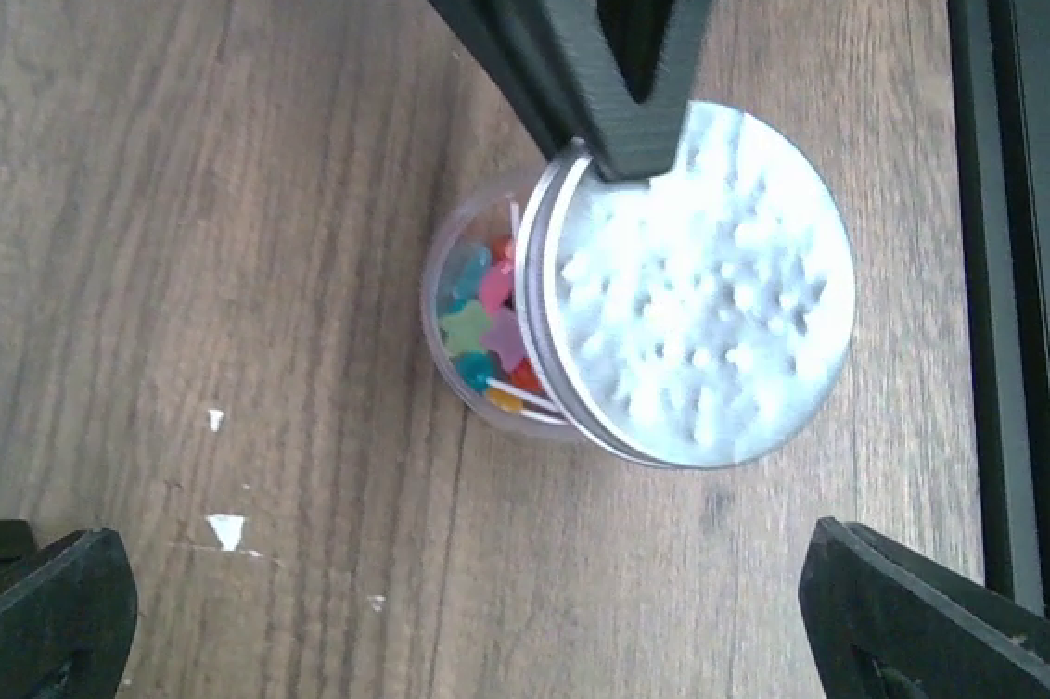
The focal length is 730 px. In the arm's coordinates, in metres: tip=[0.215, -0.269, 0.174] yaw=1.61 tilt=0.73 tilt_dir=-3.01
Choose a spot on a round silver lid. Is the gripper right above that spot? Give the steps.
Round silver lid: at (689, 293)
Where the gripper would land: (509, 539)
Error right in the picture: about 0.044 m
Error up in the picture: about 0.052 m
Picture right, in the arm's axes = (cos(yaw), sin(yaw)) = (cos(1.61), sin(1.61)) = (-0.039, 0.999)
Picture up, in the arm's axes = (-sin(yaw), cos(yaw)) = (-0.999, -0.039)
Move = error right * picture right + error up * picture up = 0.044 * (-0.039, 0.999) + 0.052 * (-0.999, -0.039) = (-0.054, 0.042) m
New position = tip + move = (0.215, -0.269) + (-0.054, 0.042) = (0.161, -0.227) m
Distance to move = sqrt((-0.054)^2 + 0.042^2) = 0.068 m
Lined up (within 0.02 m)? 0.068 >= 0.02, so no
